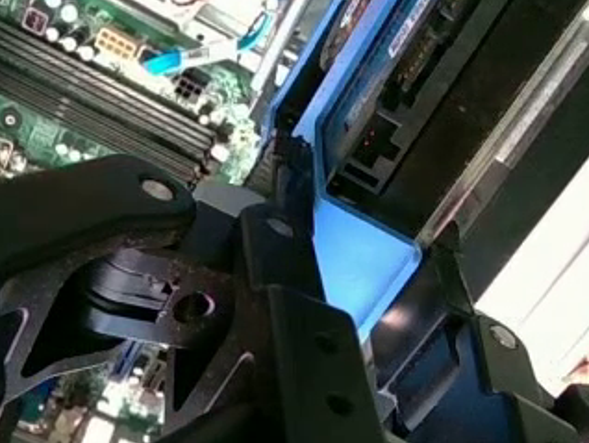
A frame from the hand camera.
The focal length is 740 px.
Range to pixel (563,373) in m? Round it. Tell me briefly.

Close to 0.48m.

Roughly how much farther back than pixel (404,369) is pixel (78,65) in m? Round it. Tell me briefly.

Around 0.25m deeper.

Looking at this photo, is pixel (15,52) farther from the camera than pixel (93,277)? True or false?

true

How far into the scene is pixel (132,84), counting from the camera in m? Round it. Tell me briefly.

Looks like 0.38m.

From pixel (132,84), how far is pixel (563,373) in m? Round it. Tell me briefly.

Best guess: 0.33m.

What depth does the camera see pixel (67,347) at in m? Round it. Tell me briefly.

About 0.10m.

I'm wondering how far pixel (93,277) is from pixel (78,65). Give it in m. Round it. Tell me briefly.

Looks like 0.30m.

